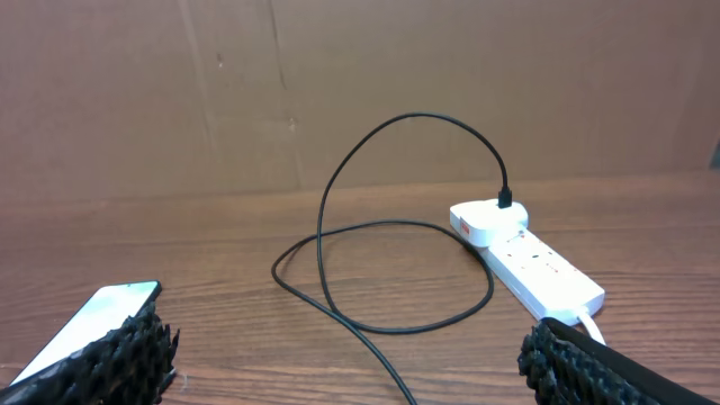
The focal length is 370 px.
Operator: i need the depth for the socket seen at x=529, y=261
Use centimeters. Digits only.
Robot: 35.9
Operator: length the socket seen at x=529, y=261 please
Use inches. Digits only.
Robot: 4.2
